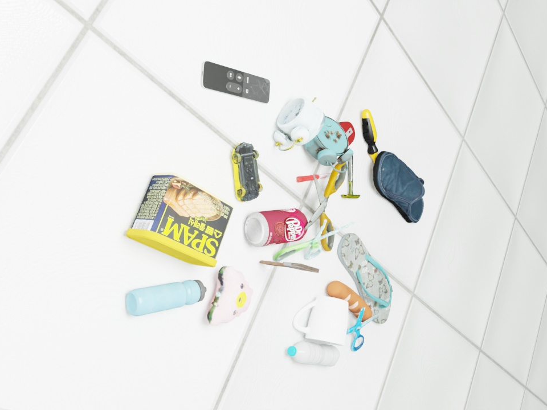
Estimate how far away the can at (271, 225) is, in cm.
96.1
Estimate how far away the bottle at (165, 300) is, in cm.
81.4
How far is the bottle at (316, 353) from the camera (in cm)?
107.0
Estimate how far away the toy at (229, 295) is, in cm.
90.0
